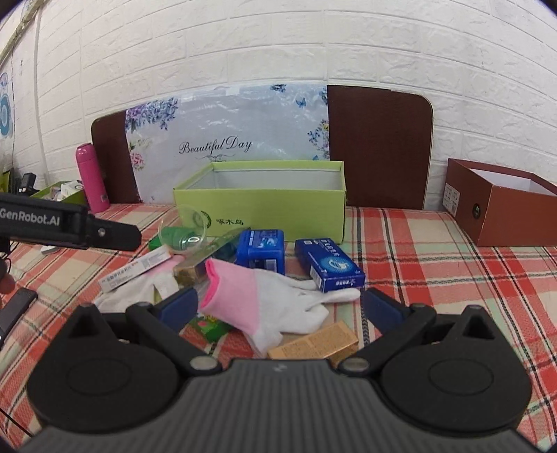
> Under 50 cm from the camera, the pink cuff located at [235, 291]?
yes
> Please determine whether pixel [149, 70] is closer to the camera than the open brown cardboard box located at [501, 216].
no
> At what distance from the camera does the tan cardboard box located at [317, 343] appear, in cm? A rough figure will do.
Roughly 21 cm.
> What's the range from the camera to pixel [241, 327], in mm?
Roughly 221 mm from the viewpoint.
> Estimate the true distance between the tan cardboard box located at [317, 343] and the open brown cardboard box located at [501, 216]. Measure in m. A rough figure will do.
Around 0.36 m, point to point.
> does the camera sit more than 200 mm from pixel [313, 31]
yes
